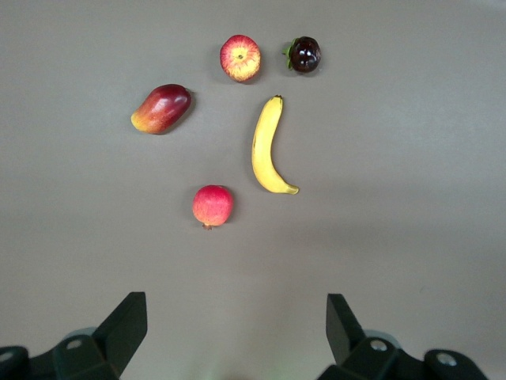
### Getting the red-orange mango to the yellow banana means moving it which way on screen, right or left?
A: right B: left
A: right

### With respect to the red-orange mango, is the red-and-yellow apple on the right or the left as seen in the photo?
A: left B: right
B: right

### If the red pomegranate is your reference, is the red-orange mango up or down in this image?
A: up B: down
A: up

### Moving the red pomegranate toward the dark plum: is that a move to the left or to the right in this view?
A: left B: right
B: right

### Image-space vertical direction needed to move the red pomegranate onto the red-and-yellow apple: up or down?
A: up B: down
A: up

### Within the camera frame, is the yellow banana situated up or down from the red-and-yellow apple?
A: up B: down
B: down

